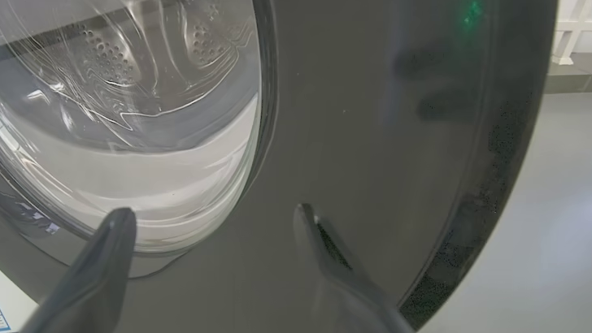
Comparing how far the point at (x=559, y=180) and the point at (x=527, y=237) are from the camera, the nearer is the point at (x=527, y=237).
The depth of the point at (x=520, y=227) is 0.902 metres.
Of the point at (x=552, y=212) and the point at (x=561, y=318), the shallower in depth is the point at (x=561, y=318).
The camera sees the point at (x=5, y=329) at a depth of 0.510 metres.
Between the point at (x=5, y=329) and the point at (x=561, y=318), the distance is 0.848 metres.
